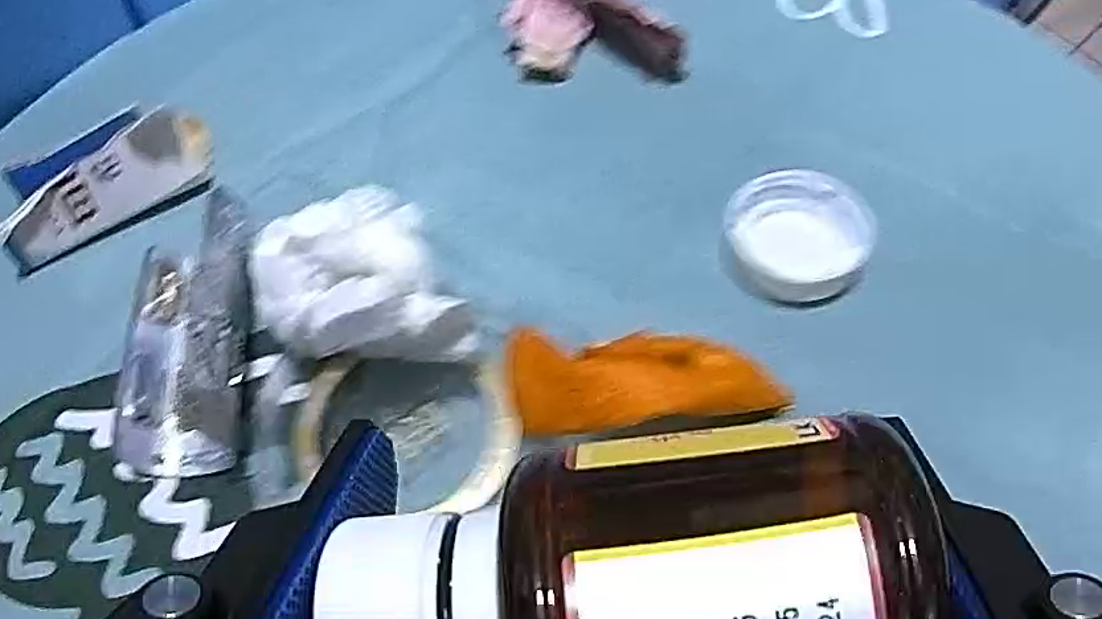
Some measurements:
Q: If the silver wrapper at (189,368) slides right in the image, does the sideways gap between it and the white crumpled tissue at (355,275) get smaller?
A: yes
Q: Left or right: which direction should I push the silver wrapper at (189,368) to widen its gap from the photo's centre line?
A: left
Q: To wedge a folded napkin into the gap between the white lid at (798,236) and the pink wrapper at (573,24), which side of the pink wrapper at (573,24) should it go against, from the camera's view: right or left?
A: right
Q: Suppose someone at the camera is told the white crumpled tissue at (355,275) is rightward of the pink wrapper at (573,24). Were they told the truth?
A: no
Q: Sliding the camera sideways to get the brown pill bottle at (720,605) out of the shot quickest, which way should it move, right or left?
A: left
